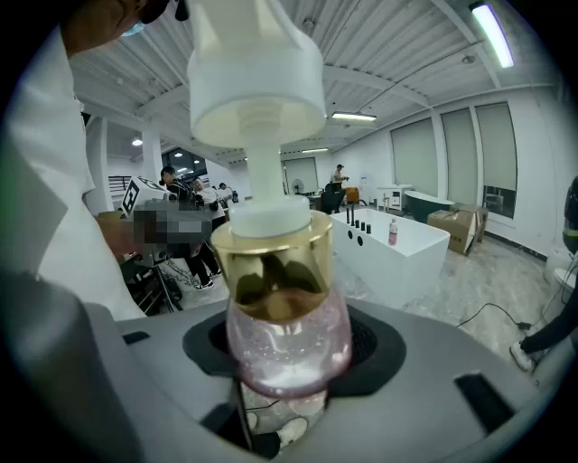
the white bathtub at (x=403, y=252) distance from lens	0.79m.
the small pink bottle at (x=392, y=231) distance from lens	0.87m.
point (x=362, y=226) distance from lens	1.28m.
